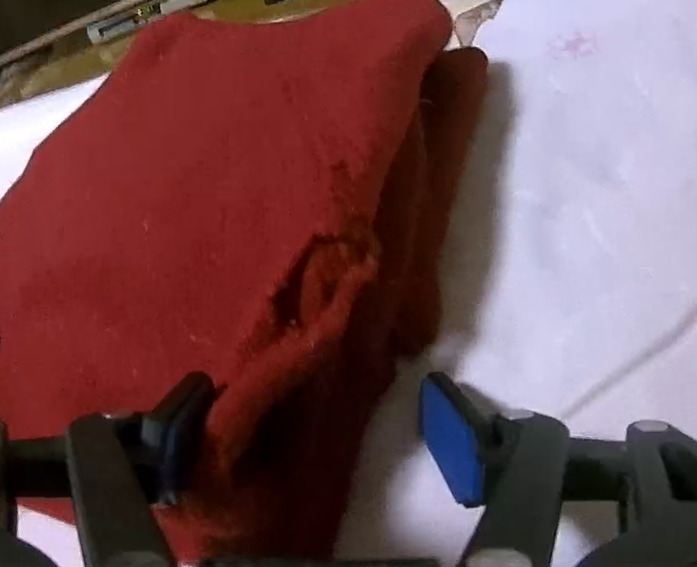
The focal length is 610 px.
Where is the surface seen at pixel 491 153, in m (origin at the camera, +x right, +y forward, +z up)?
(0.051, 0.209, 0.045)

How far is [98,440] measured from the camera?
8.7 centimetres

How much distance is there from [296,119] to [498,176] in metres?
0.069

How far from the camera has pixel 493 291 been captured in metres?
0.162

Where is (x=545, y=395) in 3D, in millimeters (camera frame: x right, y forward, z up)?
(45, 133, -26)

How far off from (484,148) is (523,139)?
0.015 m

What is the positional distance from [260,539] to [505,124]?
16.8cm

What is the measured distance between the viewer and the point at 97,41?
104.2cm

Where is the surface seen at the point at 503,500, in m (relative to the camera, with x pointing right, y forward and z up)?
(0.020, 0.073, -0.028)

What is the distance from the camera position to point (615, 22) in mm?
248

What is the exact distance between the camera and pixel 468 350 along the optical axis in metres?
0.151

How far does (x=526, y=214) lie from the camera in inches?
7.09

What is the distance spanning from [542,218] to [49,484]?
0.483 ft

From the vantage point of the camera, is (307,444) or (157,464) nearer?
(157,464)

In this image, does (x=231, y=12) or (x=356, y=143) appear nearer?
(x=356, y=143)

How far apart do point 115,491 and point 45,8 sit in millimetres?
1218

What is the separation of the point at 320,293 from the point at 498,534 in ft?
0.269

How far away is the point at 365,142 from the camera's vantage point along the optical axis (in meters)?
0.161

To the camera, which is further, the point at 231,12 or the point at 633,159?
the point at 231,12

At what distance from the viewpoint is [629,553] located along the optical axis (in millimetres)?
58

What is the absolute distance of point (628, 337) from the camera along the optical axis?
5.35 inches

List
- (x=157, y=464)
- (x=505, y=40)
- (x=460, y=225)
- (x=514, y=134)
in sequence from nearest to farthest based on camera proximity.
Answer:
(x=157, y=464), (x=460, y=225), (x=514, y=134), (x=505, y=40)

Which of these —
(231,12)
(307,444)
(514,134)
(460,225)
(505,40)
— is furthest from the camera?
(231,12)
